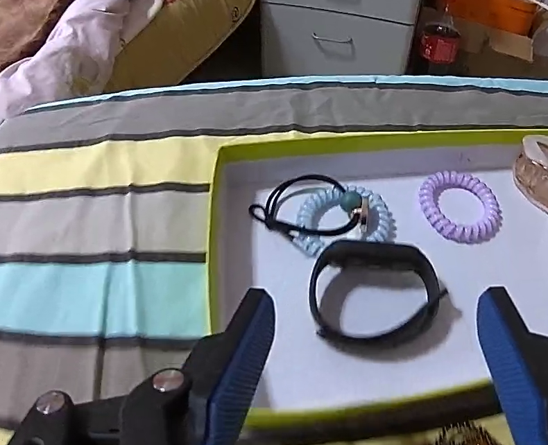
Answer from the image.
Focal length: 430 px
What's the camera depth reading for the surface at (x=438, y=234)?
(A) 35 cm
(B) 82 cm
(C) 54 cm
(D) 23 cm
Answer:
D
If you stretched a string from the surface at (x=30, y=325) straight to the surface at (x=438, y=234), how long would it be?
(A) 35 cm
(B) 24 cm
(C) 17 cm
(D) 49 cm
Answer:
B
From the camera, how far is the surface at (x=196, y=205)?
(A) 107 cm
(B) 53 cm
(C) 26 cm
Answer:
C
